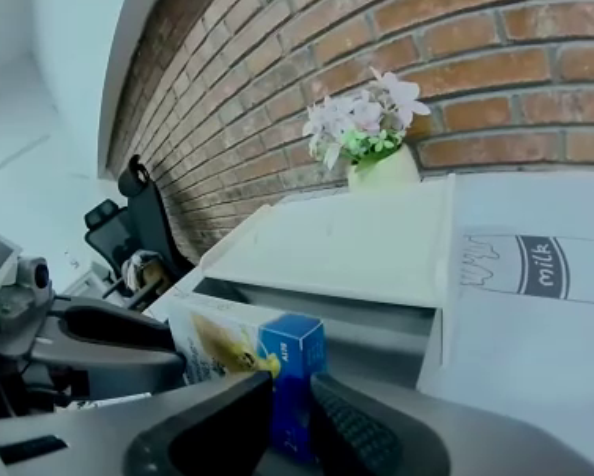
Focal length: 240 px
Input: Please tell me the depth of point (x=412, y=204) as seen from the camera. (Unit: cm)
Output: 18.9
Input: Tell me the distance from the camera to point (x=174, y=383). (Unit: cm)
Output: 13.3
Input: Depth reading at point (x=128, y=282)? (Unit: cm)
Output: 106.6
Input: At what distance from the camera does point (x=205, y=347) appear? (Unit: cm)
Output: 13.2
Input: Work out how far point (x=155, y=243) is from the camera's viewpoint. (Unit: cm)
Output: 115.3
Input: Give the depth of point (x=230, y=133) relative to the camera. (Unit: cm)
Output: 67.6
